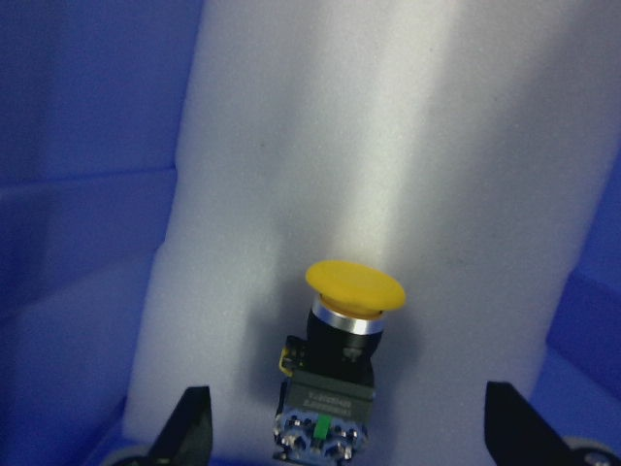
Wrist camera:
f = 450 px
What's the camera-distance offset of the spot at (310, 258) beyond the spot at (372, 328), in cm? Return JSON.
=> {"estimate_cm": 2.6}
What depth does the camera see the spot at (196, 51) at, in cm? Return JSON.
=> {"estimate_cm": 18.2}
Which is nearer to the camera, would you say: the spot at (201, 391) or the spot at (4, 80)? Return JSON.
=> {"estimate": "spot at (4, 80)"}
